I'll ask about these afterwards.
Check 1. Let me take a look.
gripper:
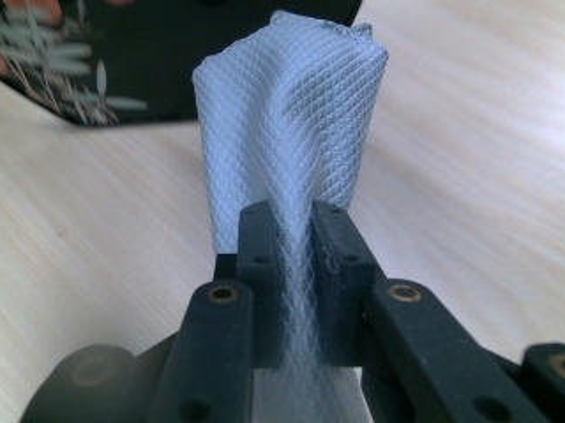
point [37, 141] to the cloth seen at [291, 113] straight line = 16.7 centimetres
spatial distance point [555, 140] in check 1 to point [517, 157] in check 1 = 2.5 centimetres
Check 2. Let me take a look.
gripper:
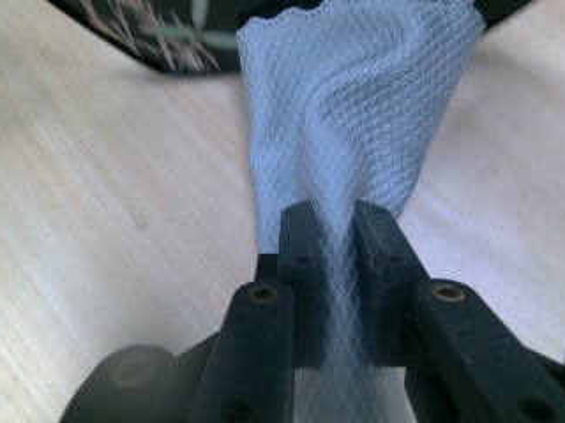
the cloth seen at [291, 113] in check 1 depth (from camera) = 10.3 centimetres
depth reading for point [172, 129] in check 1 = 20.6 centimetres
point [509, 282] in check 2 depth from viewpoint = 11.8 centimetres
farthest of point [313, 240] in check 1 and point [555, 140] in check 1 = point [555, 140] in check 1
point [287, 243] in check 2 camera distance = 8.3 centimetres
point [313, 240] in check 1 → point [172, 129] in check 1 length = 14.1 centimetres
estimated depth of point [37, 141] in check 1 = 20.0 centimetres
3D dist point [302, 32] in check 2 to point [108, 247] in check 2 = 9.8 centimetres
